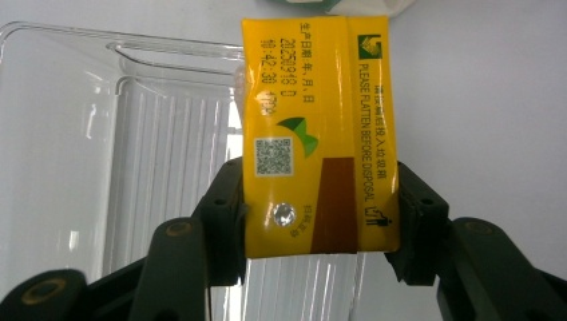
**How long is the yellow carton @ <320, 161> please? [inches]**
2.6

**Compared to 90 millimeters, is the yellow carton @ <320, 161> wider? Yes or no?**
No.

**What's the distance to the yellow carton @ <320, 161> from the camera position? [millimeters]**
81

